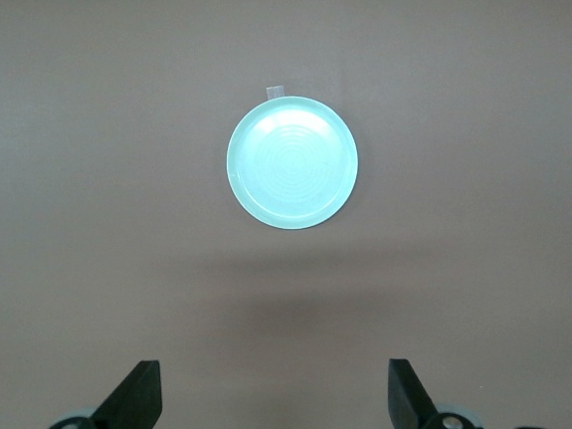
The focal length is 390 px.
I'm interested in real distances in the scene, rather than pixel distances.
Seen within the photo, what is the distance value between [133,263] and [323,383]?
0.347 m

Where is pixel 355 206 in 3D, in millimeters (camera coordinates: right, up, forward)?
(102, 12, 560)

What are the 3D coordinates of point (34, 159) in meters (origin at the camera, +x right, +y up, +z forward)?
(-0.373, 0.081, 0.582)

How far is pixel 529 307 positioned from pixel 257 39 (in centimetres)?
55.8

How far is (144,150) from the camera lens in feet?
1.869

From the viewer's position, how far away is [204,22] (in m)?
0.543

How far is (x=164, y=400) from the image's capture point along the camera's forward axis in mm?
614

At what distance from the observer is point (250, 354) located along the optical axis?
59.6cm

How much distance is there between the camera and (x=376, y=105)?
1.777ft

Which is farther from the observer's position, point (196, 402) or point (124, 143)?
point (196, 402)

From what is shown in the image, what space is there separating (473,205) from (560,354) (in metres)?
0.271

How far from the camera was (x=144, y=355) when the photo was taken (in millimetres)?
607

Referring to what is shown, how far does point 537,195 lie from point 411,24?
301 millimetres

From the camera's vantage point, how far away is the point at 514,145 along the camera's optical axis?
53.4cm

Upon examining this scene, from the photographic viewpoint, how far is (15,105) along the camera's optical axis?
1.883 ft

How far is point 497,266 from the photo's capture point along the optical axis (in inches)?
21.86

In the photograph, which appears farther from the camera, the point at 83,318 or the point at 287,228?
the point at 83,318

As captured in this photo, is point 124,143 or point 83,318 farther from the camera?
point 83,318

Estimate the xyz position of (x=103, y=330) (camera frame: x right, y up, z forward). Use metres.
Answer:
(-0.285, -0.183, 0.607)

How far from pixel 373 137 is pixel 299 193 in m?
0.131

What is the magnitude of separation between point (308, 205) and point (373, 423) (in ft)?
1.185
